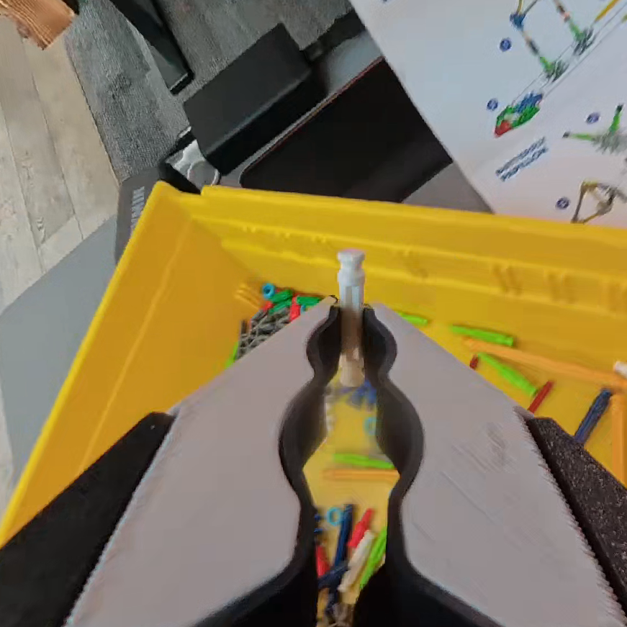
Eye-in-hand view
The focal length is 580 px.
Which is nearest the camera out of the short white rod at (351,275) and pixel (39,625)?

Pixel (39,625).

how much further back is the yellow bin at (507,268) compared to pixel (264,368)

12.8 centimeters.

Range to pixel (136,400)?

33.2 centimeters.

